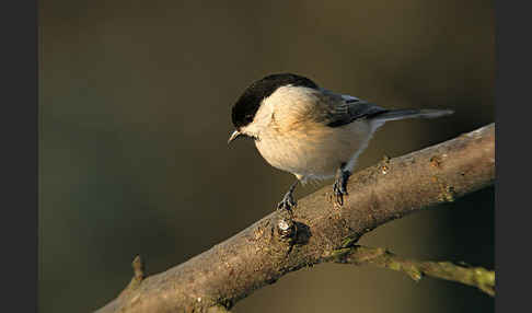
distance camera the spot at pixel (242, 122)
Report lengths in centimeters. approximately 36.0 centimeters
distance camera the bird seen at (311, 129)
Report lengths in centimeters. approximately 35.2 centimeters
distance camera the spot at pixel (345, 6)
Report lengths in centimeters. approximately 46.8 centimeters
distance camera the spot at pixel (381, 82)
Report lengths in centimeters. approximately 46.1 centimeters
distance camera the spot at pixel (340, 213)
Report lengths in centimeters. approximately 29.1 centimeters
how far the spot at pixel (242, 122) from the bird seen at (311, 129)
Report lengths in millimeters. approximately 34 millimeters
